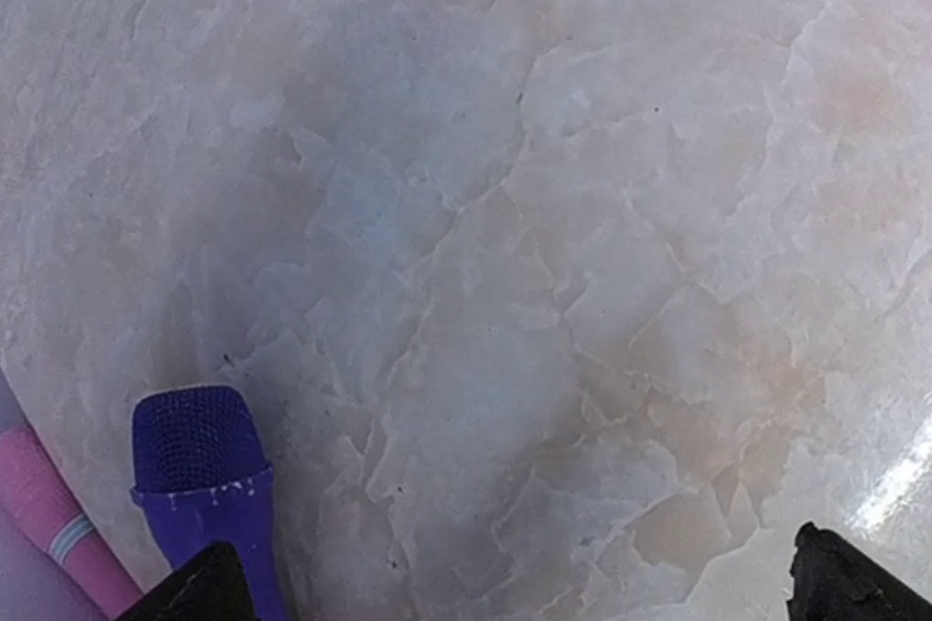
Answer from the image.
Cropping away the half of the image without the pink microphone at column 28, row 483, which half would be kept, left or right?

left

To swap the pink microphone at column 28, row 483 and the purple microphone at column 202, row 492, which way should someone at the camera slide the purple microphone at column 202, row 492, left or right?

left

